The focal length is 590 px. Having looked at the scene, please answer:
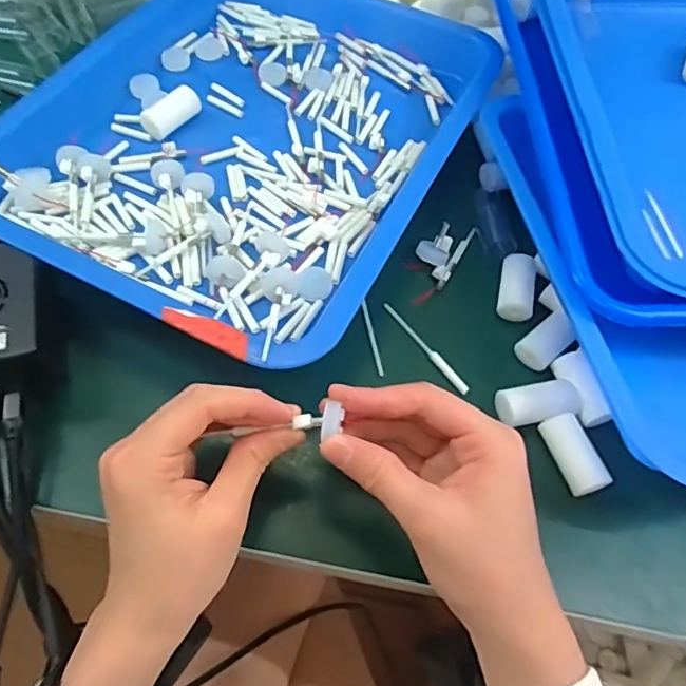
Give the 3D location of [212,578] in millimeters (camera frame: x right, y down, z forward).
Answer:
(-57, 102, 255)

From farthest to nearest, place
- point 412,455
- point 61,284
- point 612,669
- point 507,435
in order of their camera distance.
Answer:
point 612,669
point 61,284
point 412,455
point 507,435

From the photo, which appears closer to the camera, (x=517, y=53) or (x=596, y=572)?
(x=596, y=572)

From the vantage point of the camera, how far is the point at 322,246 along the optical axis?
365 mm

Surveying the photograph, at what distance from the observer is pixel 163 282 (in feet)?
1.13

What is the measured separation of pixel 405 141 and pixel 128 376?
0.25 metres

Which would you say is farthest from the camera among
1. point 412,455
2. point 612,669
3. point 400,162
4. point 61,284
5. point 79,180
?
point 612,669

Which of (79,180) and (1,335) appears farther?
(79,180)

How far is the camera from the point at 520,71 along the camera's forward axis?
39.2cm

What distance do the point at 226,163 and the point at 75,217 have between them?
104 mm

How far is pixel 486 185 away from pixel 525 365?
143mm

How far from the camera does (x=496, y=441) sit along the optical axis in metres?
0.26

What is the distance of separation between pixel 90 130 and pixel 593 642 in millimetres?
663

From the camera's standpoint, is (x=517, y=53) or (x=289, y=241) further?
(x=517, y=53)

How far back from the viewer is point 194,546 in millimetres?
246

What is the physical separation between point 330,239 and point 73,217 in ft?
0.53

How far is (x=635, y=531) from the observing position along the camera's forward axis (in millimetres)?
332

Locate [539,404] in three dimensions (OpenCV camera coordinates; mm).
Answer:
(105, 33, 328)

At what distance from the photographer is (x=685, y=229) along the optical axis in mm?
349

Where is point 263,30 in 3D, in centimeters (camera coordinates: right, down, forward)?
(-6.5, -25.3, 47.6)

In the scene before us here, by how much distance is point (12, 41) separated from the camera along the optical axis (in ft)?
1.66

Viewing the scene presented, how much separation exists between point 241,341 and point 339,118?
213 mm

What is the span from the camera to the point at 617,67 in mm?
411
